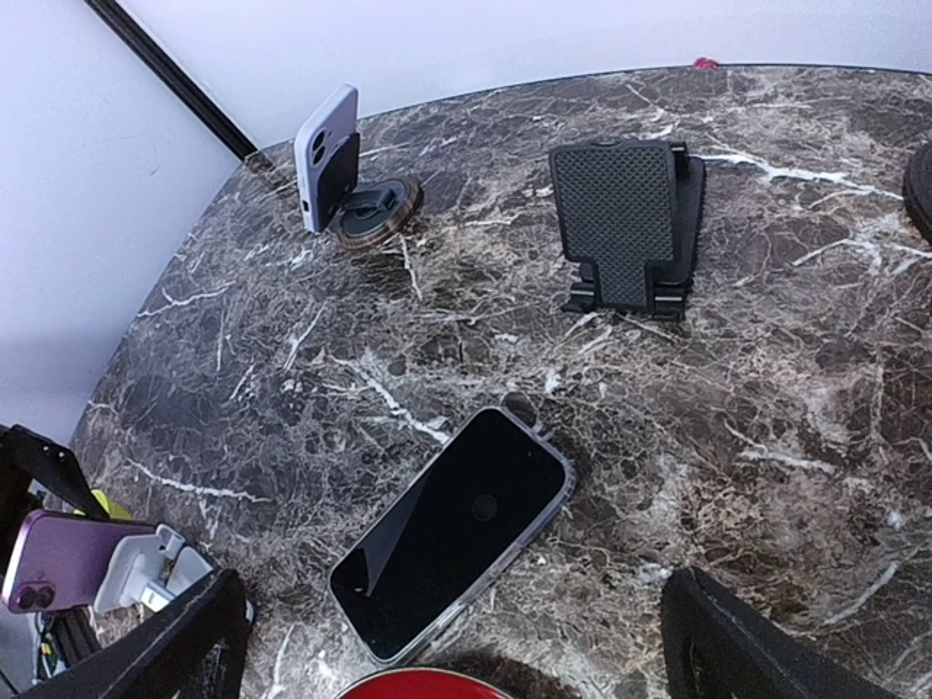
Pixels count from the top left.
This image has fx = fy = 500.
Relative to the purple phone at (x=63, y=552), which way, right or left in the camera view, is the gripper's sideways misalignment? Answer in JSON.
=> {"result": "right"}
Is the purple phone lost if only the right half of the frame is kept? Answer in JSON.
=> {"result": "yes"}
